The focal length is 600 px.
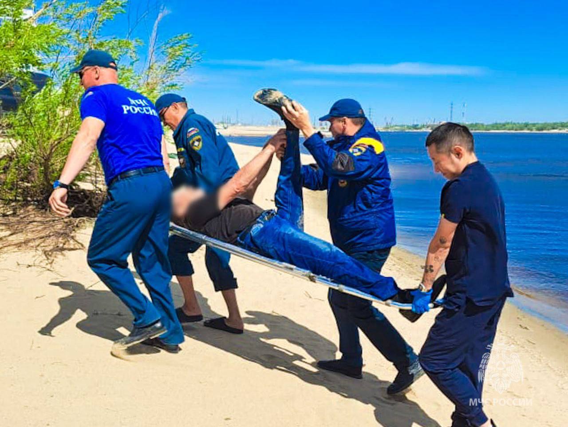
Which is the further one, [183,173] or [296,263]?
[183,173]

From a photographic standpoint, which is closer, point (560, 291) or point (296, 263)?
point (296, 263)

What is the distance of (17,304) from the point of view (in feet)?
17.3

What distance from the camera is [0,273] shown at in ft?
20.3

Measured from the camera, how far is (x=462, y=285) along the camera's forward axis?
342 centimetres

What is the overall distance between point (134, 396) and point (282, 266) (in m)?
1.26

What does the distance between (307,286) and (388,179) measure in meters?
3.62

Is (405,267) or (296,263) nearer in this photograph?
(296,263)

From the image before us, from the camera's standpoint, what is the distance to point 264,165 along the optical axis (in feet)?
13.9

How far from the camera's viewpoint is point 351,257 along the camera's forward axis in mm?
4273

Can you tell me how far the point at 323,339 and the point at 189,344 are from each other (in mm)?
1582

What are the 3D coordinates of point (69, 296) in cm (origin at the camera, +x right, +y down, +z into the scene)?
(-206, 79, 572)

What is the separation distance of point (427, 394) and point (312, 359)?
3.40 feet

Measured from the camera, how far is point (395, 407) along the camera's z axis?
437 centimetres

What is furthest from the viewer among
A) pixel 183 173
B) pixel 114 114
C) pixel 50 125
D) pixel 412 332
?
pixel 50 125

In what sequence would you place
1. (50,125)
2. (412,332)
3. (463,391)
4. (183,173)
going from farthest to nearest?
(50,125), (412,332), (183,173), (463,391)

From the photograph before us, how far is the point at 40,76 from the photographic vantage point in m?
8.28

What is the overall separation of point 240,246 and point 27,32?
4.97 meters

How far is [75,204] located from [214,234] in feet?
17.4

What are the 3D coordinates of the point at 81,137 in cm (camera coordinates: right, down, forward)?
(-134, -50, 394)

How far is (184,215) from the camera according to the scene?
15.0 ft

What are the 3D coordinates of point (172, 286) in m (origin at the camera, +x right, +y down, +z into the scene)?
(-1.31, 0.85, 6.99)

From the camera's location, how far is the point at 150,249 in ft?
14.5
